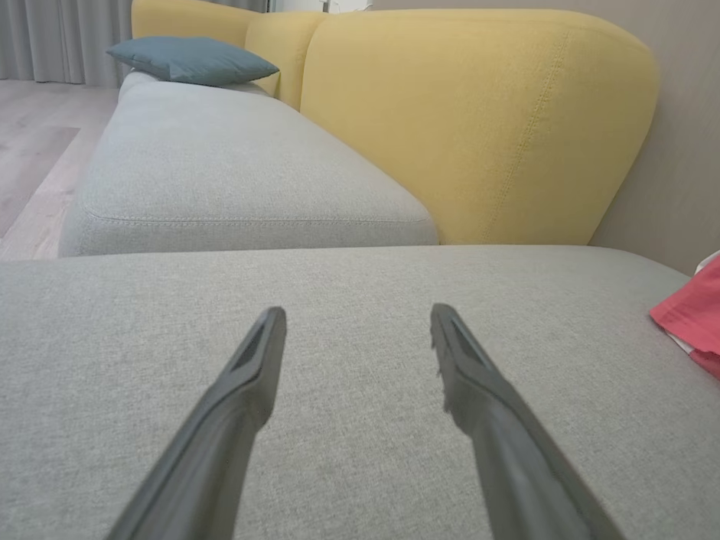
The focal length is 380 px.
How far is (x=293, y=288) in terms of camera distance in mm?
294

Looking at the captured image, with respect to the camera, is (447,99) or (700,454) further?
(447,99)

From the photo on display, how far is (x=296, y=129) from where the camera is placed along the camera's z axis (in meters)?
0.933

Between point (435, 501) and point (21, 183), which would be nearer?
point (435, 501)

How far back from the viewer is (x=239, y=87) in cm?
150.6

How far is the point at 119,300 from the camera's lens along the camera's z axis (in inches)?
9.76

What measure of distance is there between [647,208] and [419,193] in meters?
0.420

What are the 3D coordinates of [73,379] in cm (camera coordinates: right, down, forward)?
(-14.6, 5.6, 18.3)

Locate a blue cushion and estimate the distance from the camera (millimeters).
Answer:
(192, 60), 1338 millimeters

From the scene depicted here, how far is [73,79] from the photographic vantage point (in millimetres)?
2786

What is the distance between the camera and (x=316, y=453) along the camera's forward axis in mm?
172

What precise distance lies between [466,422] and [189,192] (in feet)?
1.652

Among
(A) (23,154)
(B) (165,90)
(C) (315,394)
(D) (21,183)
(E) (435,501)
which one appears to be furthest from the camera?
(A) (23,154)

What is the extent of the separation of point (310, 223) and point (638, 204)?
24.30 inches

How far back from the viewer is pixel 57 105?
2.146 meters

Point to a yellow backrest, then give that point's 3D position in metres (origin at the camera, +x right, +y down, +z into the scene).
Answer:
(478, 123), at (0.196, -0.242, 0.625)

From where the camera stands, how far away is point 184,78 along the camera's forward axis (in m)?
1.300

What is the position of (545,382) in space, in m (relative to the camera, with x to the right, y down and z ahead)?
(0.123, 0.074, 0.244)

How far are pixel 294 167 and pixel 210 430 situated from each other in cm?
59.9
